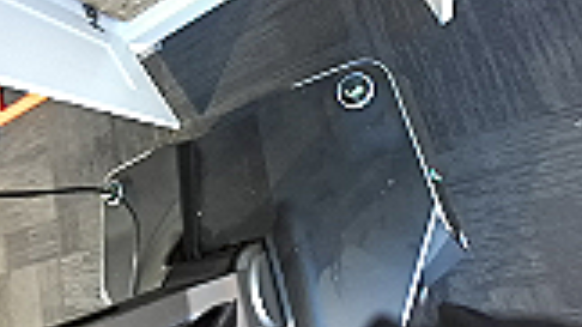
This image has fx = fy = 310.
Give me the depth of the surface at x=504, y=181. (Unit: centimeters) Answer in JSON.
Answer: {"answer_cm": 64.3}
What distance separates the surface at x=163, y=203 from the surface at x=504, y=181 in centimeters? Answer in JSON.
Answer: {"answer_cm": 68.9}
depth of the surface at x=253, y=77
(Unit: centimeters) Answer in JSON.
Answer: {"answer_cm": 89.2}
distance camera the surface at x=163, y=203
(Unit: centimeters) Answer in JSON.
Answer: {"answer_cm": 62.0}
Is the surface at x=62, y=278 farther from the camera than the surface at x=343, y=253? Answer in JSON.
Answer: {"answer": true}
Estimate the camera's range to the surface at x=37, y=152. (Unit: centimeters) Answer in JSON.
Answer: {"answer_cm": 125.5}
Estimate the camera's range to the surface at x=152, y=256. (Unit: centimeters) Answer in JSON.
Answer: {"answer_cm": 60.0}
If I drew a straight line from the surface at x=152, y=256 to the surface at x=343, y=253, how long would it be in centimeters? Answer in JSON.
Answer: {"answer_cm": 37.8}
